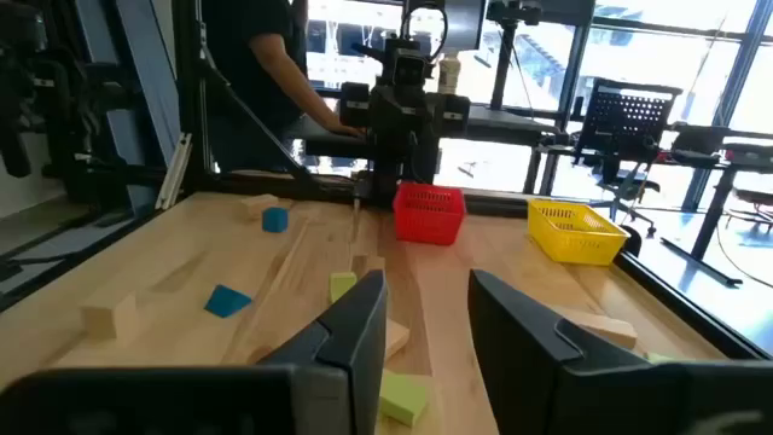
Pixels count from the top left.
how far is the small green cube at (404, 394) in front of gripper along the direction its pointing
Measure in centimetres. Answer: 14.1
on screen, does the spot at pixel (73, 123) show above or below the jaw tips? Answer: above
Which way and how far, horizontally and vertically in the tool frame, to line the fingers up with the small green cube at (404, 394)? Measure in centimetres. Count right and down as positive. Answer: [-0.3, 17.9]
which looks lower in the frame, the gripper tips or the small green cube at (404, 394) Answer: the small green cube at (404, 394)
